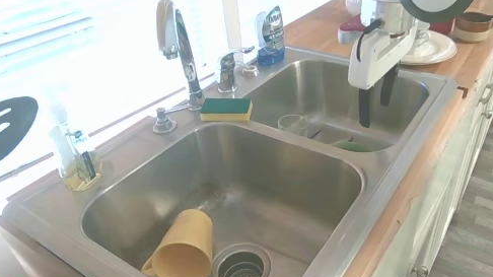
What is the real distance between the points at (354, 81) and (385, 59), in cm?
7.5
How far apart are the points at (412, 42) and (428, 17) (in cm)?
23.7
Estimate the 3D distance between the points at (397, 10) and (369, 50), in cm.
7.5
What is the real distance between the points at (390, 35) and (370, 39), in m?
0.053
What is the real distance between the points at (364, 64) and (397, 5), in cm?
10.0
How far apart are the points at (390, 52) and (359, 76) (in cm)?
8.6
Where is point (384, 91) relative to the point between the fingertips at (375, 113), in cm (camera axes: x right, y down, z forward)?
2.0, -4.2, 1.5
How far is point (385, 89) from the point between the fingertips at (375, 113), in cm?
5.1
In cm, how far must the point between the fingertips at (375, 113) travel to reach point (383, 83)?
5.9
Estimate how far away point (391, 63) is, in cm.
68.5
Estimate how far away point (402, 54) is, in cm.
72.0
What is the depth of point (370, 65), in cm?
61.0
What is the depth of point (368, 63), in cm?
60.5
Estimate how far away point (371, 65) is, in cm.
61.3
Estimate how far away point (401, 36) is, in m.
0.648
